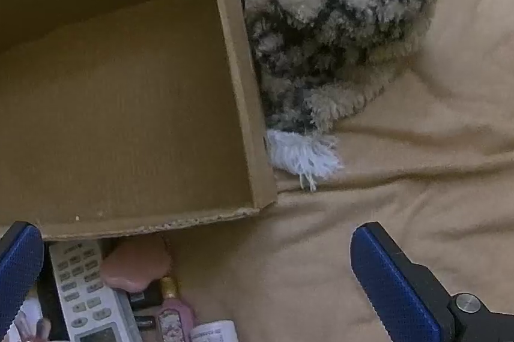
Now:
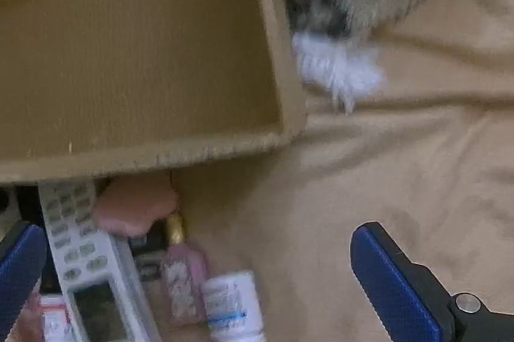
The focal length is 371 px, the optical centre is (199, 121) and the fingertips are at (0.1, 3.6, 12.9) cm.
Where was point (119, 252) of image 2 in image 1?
[121, 303]
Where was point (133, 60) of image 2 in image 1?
[133, 146]
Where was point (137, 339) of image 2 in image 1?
out of view
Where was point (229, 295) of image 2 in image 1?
[214, 338]
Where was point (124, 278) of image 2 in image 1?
[125, 324]
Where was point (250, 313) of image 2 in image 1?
out of view
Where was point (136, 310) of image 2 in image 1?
out of view
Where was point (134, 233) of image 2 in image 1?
[134, 289]
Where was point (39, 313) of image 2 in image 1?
out of view
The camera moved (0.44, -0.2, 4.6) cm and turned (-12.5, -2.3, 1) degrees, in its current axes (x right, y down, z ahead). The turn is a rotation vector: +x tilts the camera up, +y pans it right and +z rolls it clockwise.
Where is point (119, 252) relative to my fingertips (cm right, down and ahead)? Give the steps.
Match in image 1: (121, 303)
Lens distortion: too large to triangulate
Depth by eye ≈ 19.1 cm
Right of the camera ≈ -4.4 cm
Down from the camera ≈ 7.2 cm
Offset = (right, down, depth) − fingertips = (-4.4, 7.2, 19.1) − (0.1, 3.6, 12.9) = (-4.5, 3.6, 6.2) cm
Is that point where the fingertips would close? no
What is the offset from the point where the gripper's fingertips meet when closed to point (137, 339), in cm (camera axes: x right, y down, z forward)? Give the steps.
Match in image 1: out of view, so can't triangulate
Depth by eye ≈ 16.6 cm
Right of the camera ≈ -3.3 cm
Down from the camera ≈ 11.3 cm
Offset = (right, down, depth) − fingertips = (-3.3, 11.3, 16.6) − (0.1, 3.6, 12.9) = (-3.4, 7.7, 3.7) cm
Is that point where the fingertips would close? no
